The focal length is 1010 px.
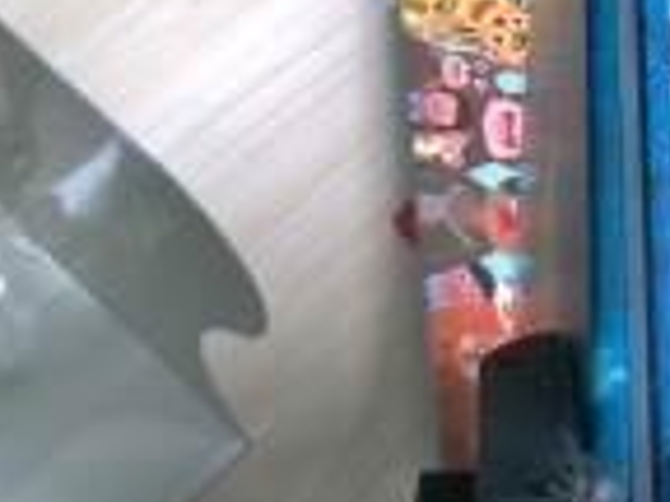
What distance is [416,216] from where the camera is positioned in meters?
0.433

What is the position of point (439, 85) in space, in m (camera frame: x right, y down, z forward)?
(0.048, -0.073, 0.460)

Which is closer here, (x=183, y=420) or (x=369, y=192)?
(x=183, y=420)

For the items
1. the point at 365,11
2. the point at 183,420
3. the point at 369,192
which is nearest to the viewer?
the point at 183,420

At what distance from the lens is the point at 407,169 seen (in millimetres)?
474

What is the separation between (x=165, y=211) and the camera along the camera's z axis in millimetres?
291

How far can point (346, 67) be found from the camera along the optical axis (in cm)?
49.2

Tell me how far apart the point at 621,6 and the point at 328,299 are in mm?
349

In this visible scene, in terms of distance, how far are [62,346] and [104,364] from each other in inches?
0.69

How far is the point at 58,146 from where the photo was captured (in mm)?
320

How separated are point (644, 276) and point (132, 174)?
0.714ft

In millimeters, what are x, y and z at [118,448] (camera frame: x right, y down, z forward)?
(-82, 77, 406)

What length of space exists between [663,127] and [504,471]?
0.116 ft

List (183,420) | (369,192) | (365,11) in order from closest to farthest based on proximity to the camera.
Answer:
(183,420)
(369,192)
(365,11)

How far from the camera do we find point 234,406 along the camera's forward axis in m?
0.419

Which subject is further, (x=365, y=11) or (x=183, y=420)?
(x=365, y=11)

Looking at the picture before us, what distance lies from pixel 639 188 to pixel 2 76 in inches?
10.16

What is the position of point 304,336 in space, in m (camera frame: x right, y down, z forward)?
(-0.011, 0.037, 0.435)

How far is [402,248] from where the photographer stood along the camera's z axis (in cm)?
45.7

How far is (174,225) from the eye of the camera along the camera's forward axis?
0.293 metres

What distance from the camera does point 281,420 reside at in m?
0.418

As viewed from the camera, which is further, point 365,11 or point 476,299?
point 365,11

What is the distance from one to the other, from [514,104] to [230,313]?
0.669 ft
